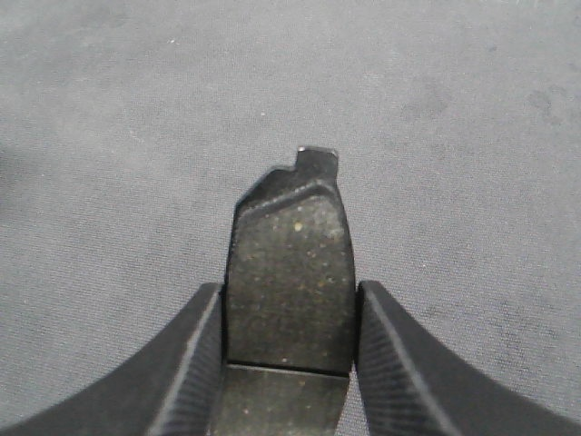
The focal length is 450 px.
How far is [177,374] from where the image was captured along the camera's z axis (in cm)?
7.7

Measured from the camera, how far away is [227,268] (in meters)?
0.12

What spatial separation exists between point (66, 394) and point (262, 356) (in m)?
0.31

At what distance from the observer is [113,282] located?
15.77 inches

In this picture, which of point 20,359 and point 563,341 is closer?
point 563,341

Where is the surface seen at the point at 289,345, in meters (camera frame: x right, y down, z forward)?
(-0.001, 0.037, 0.116)

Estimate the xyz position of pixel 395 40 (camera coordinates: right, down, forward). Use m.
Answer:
(0.120, -0.188, 0.520)

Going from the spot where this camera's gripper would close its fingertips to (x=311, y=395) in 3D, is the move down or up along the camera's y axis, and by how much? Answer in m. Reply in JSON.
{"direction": "down", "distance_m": 0.020}

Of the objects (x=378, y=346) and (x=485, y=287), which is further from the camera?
(x=485, y=287)

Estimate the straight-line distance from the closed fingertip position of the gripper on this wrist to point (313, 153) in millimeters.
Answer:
44

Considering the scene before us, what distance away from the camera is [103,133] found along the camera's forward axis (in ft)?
1.63

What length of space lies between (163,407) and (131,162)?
1.432ft

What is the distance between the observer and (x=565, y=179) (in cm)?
39.8

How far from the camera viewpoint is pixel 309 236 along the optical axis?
11.4 centimetres

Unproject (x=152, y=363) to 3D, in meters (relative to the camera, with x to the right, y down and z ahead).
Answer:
(-0.024, 0.028, 0.079)

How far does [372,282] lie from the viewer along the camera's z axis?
12.0 centimetres

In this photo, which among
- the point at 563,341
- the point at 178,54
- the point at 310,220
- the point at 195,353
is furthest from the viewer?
the point at 178,54

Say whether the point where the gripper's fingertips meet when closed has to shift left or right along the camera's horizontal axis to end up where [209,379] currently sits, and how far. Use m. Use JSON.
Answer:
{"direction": "left", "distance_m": 0.018}

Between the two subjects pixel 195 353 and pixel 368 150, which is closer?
pixel 195 353

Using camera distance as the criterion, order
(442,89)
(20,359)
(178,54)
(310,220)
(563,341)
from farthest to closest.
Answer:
(178,54), (442,89), (20,359), (563,341), (310,220)

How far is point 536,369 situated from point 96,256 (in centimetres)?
37.3

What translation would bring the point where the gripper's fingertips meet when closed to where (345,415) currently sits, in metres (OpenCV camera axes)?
(0.038, 0.121, 0.201)

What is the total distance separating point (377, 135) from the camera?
44.9 cm

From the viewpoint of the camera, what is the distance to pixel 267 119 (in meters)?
0.48

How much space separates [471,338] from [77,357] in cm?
31.2

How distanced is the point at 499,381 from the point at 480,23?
1.288 feet
